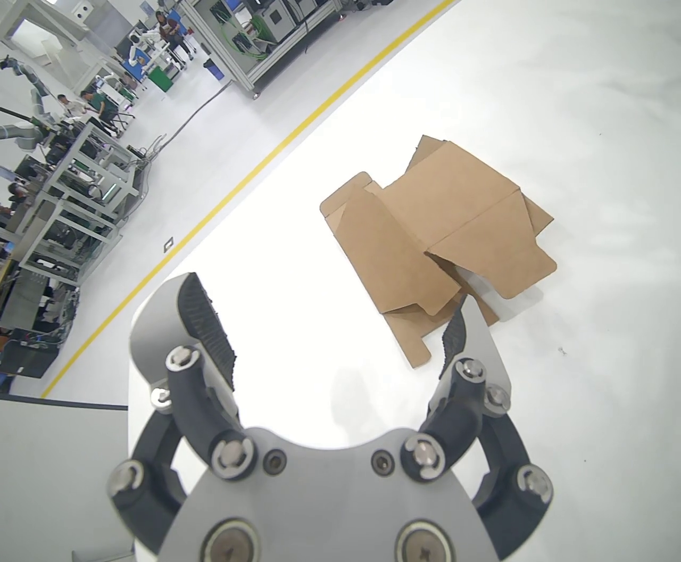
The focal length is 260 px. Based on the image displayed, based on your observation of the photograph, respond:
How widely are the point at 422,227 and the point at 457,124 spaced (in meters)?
0.20

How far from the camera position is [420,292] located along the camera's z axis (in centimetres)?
20.4

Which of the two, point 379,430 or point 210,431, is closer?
point 210,431

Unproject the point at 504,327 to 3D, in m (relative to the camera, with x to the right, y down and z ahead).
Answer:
(0.134, 0.034, 0.194)

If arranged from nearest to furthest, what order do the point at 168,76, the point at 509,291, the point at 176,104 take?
1. the point at 509,291
2. the point at 176,104
3. the point at 168,76

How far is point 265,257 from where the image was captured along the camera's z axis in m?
0.38

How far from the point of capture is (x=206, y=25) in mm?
1952

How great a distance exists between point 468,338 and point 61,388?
358.7cm

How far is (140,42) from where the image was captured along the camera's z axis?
16.478 feet

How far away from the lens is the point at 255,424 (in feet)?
0.89

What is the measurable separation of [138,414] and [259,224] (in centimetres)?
34.9

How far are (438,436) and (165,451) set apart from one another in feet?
0.26

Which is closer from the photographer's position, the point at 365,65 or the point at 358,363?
the point at 358,363

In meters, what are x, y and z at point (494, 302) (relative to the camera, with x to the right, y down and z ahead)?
(0.133, 0.015, 0.204)

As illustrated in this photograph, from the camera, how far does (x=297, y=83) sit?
211.8 centimetres

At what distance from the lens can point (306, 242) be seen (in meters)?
0.35

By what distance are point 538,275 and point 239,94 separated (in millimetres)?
3519

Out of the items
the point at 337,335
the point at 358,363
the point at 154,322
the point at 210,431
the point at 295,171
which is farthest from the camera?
the point at 295,171

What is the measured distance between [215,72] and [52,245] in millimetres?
3157

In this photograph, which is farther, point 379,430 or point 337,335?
point 337,335

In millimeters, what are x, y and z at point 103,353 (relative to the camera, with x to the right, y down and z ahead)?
(-1935, 589, 2056)

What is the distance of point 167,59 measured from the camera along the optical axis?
5.11 m

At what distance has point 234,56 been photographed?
2.20 metres
